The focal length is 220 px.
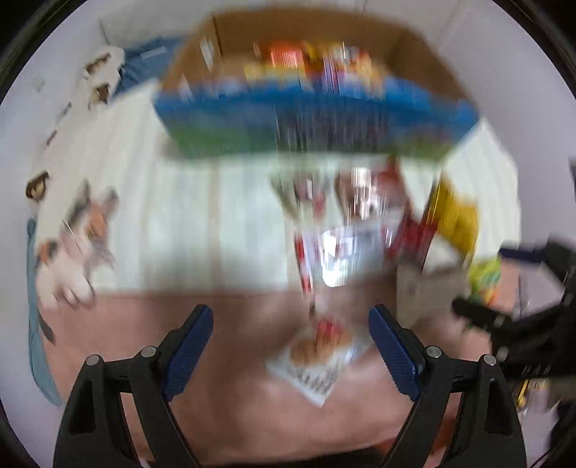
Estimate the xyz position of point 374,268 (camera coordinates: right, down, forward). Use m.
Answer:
(0.088, 0.026, 0.207)

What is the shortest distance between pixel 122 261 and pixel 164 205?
0.08 m

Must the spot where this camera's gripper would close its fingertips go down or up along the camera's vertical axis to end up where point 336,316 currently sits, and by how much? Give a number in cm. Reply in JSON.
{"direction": "down", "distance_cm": 3.5}

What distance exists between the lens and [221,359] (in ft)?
0.59

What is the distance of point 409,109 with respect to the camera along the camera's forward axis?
0.13 metres

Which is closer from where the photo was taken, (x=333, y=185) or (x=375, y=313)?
(x=375, y=313)

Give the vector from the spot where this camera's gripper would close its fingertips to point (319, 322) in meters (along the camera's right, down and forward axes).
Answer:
(0.031, 0.039, 0.064)

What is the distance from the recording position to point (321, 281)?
202 mm

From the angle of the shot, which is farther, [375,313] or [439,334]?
[439,334]

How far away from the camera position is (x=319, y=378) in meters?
0.18

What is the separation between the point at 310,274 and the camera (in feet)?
0.66

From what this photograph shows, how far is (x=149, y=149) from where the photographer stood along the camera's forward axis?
0.21 metres

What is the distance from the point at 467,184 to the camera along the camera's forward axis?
229 mm

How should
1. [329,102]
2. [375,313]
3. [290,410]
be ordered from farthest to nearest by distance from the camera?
[290,410] → [329,102] → [375,313]

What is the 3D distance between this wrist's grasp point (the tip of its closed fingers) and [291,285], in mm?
69

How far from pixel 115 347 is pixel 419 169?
41.4 centimetres

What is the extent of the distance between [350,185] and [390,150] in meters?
0.06

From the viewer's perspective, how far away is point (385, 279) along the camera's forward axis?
20.6 centimetres

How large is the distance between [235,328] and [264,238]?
88 millimetres

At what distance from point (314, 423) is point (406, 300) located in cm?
16.8

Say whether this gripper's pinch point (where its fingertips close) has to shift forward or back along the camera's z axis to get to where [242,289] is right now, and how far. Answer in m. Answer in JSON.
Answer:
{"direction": "forward", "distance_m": 0.064}

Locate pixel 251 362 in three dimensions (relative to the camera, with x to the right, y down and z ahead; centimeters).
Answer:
(-3.4, 11.3, 18.3)

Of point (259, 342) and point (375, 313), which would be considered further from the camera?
point (259, 342)

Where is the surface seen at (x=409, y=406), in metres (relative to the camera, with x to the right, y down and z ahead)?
(0.150, 0.201, 0.182)

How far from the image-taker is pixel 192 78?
189 millimetres

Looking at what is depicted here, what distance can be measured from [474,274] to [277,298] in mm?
242

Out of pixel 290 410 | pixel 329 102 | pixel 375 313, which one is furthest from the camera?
pixel 290 410
